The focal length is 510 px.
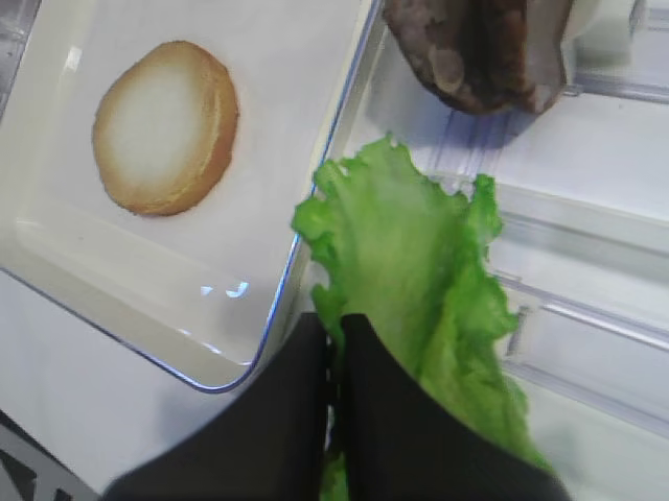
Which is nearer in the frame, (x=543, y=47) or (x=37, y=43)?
(x=543, y=47)

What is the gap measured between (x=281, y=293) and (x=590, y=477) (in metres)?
0.14

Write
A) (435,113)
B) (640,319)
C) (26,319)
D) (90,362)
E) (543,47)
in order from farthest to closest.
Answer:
1. (26,319)
2. (90,362)
3. (435,113)
4. (640,319)
5. (543,47)

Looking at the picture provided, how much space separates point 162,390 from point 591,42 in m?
0.26

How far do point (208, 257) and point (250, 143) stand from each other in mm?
65

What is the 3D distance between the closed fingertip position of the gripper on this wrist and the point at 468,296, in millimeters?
33

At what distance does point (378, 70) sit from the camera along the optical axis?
0.807 ft

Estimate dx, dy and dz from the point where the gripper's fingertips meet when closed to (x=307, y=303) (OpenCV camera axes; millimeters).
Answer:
(-14, 8, 122)

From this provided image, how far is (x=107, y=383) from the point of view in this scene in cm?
29.6

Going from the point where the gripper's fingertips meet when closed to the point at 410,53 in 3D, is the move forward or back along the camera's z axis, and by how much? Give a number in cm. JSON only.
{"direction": "forward", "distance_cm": 3.5}

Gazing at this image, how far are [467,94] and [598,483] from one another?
0.465 ft

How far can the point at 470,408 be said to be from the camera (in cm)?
11.8

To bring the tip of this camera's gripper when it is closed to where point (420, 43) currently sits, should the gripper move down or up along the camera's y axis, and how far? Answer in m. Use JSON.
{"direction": "up", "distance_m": 0.083}

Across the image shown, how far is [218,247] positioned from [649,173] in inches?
7.77

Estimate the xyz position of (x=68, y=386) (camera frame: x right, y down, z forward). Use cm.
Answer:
(-16.2, 9.2, 31.0)

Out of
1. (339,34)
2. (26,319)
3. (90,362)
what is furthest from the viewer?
(26,319)

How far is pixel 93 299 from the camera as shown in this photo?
297mm

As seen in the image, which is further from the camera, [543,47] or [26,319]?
[26,319]

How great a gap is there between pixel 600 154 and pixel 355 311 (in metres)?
0.13

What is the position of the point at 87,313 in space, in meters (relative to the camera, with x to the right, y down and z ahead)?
(-0.136, 0.043, 0.280)

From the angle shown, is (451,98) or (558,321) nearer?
(451,98)

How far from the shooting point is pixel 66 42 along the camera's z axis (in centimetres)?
34.9

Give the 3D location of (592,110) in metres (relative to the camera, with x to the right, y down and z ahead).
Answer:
(0.099, -0.048, 0.200)

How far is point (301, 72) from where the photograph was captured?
0.858ft

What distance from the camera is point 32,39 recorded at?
34.1 centimetres

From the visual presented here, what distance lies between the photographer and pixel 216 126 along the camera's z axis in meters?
0.26

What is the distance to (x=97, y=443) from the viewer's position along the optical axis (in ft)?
0.96
